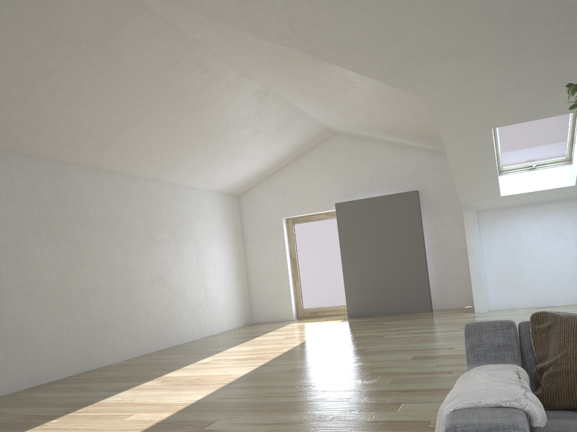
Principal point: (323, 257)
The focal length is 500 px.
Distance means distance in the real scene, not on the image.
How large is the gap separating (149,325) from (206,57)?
4.10m

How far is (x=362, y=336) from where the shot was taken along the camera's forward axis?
6.89 meters

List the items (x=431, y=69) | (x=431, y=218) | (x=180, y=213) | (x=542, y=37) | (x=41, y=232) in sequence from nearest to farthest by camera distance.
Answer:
(x=542, y=37)
(x=431, y=69)
(x=41, y=232)
(x=180, y=213)
(x=431, y=218)

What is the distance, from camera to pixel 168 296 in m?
8.25

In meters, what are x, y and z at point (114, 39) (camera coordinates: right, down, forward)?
(-2.09, -2.19, 5.01)

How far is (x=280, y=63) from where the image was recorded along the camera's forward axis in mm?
5726

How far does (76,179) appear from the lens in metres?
6.75

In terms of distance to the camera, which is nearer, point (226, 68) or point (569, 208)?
point (226, 68)

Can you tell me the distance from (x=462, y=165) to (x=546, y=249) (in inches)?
86.4

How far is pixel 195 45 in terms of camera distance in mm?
5665

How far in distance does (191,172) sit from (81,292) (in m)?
2.96

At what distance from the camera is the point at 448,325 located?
699 cm

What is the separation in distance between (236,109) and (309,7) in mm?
3037

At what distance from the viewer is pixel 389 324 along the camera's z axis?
7947 mm

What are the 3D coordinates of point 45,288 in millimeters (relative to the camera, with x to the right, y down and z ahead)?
(-3390, 377, 6104)

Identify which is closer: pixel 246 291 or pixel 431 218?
pixel 431 218

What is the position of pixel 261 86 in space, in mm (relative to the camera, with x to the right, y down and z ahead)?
(-881, -2436, 7109)

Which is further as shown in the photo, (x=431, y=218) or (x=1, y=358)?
(x=431, y=218)

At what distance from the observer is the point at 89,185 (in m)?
6.95

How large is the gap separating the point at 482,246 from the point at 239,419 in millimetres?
5909

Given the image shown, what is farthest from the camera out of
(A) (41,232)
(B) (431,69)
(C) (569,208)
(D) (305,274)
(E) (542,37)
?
(D) (305,274)

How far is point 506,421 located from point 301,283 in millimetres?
9348

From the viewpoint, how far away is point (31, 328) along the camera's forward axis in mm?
5867
